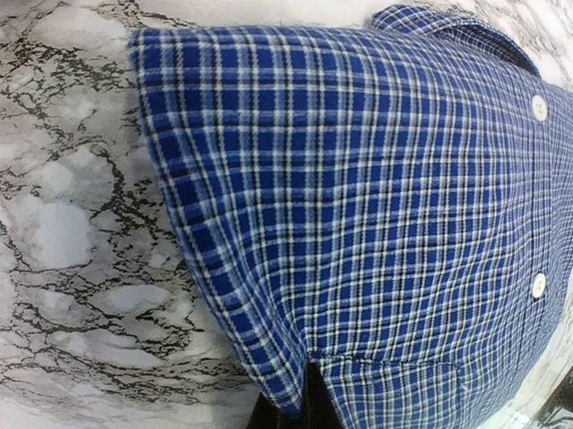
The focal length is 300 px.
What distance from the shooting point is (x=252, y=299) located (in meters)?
0.074

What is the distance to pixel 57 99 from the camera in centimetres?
6.9

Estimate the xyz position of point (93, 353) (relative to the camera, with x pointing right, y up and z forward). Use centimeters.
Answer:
(-6.9, -4.6, 8.2)

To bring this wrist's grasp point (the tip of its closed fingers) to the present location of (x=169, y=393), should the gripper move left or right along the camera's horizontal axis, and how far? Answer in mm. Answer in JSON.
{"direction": "left", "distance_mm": 47}

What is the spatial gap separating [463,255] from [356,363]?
0.178ft

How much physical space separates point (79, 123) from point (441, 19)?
14.3 cm

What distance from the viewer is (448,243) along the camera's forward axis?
95mm

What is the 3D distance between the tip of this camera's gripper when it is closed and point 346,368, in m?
0.018

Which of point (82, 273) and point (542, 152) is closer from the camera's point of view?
point (82, 273)

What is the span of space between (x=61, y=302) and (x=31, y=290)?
0.038 ft

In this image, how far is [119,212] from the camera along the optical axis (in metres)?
0.082

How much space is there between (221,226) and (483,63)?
11.5 centimetres

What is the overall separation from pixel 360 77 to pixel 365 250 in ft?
0.166

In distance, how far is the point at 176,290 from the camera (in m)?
0.092

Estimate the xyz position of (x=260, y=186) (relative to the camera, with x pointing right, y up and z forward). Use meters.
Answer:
(-0.008, 0.009, 0.077)

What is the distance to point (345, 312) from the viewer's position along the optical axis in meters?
0.091

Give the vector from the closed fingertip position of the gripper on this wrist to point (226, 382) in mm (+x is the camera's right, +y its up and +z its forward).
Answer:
(-26, -9, 9)

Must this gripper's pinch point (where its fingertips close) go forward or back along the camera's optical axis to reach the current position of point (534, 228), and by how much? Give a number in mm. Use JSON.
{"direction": "forward", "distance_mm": 18}

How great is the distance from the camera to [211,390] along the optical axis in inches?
3.95

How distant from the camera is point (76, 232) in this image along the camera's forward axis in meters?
0.077

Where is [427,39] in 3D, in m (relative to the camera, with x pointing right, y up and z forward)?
(0.049, 0.065, 0.088)

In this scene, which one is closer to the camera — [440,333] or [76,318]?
[76,318]

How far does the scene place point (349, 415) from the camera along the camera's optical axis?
0.097m

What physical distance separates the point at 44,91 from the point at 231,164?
0.226ft

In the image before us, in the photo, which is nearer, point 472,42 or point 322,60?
point 322,60
